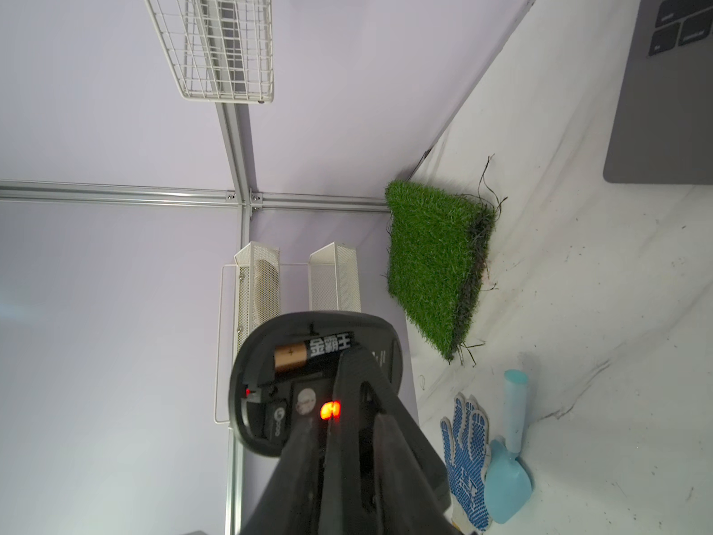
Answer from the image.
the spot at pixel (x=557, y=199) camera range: 34cm
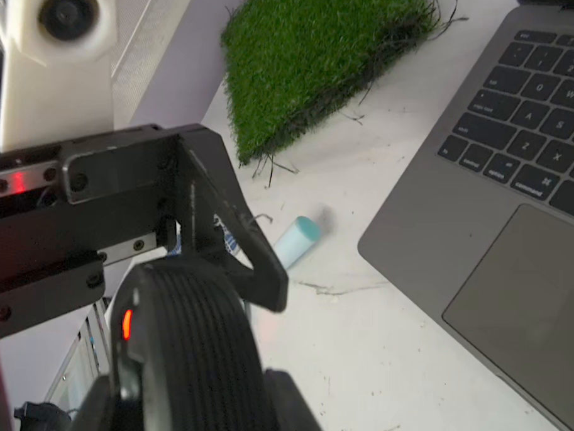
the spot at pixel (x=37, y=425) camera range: 43cm
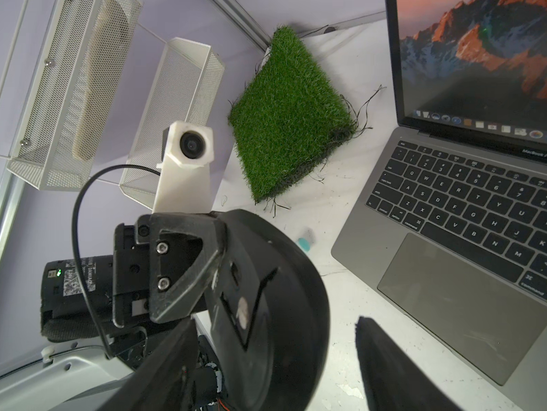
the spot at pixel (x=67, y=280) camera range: 20cm
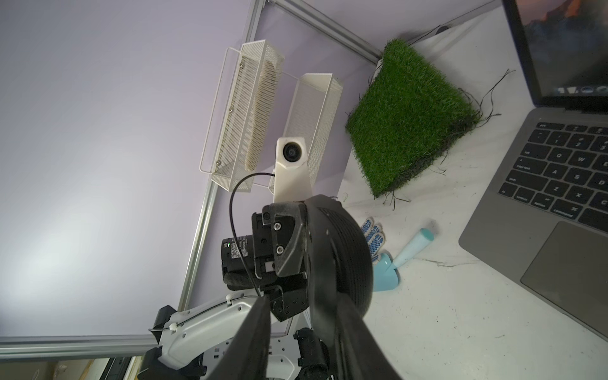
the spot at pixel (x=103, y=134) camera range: 54cm
